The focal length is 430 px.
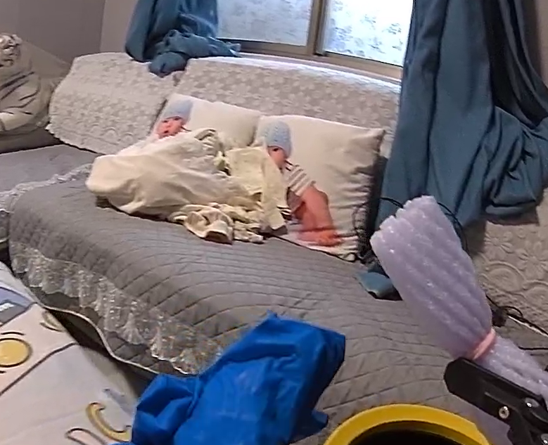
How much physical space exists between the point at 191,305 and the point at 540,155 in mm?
1006

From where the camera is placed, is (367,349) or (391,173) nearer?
(367,349)

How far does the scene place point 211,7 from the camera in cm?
190.9

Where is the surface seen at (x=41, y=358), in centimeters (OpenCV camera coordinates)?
(-21.4, 11.9, 34.3)

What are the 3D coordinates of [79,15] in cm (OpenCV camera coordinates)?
(-103.7, -129.2, 215.6)

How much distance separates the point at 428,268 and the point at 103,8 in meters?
2.703

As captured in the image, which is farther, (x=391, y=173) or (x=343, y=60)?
(x=343, y=60)

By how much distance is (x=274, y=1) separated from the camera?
188.9 cm

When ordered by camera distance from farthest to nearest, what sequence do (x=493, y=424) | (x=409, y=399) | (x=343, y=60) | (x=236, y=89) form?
(x=343, y=60) → (x=236, y=89) → (x=409, y=399) → (x=493, y=424)

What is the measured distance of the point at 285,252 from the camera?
42.02 inches

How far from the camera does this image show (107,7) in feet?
7.434

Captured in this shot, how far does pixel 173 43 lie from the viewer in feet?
5.618

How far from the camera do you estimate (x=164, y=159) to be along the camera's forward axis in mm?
1085

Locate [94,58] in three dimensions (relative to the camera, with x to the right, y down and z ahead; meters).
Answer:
(-0.852, -0.888, 1.978)

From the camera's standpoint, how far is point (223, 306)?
780 mm

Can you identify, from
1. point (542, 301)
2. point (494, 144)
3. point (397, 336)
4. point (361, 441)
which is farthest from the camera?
point (494, 144)

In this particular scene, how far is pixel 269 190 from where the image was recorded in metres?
1.165

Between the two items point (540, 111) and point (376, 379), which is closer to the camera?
point (376, 379)

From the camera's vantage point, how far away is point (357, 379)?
2.185 ft

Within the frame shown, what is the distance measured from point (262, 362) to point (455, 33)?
1316 mm

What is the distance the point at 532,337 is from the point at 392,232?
100.1 cm

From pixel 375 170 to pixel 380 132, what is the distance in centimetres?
10.9

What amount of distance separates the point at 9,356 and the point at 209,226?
0.712m
